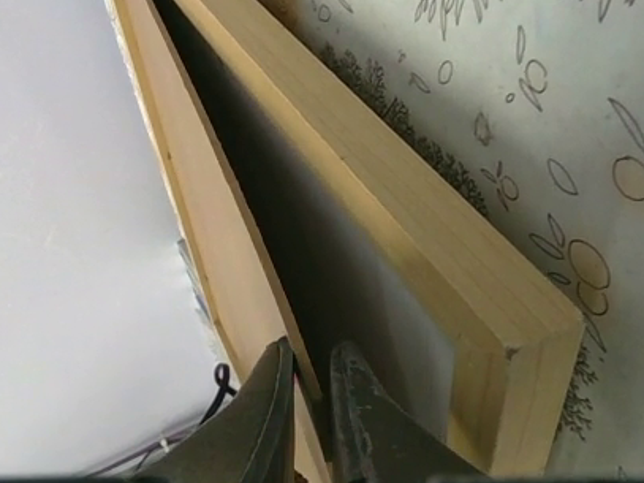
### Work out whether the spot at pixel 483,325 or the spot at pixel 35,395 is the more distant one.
spot at pixel 35,395

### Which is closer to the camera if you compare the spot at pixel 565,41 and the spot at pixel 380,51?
spot at pixel 565,41

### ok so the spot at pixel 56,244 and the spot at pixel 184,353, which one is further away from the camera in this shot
spot at pixel 184,353

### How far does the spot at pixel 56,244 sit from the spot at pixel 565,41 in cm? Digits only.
70.5

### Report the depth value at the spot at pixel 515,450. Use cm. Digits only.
12.4

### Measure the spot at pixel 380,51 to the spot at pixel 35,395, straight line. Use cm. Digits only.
77.2

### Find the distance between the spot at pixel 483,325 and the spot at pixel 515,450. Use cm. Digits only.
2.9

